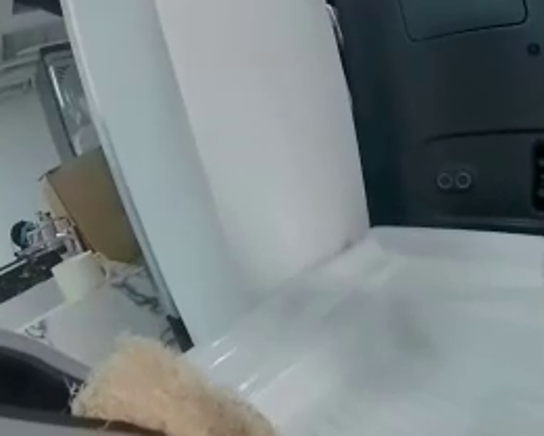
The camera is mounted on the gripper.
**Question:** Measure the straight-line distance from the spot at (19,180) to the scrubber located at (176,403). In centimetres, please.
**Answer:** Roughly 343.1 cm.

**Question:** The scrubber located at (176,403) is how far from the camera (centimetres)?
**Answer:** That's 10.2 cm.

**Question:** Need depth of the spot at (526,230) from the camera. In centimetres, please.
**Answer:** Estimated at 35.8 cm.

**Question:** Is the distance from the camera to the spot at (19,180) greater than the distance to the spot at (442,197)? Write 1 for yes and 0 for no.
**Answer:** 1

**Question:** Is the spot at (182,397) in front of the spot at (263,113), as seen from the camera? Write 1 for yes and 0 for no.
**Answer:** 1

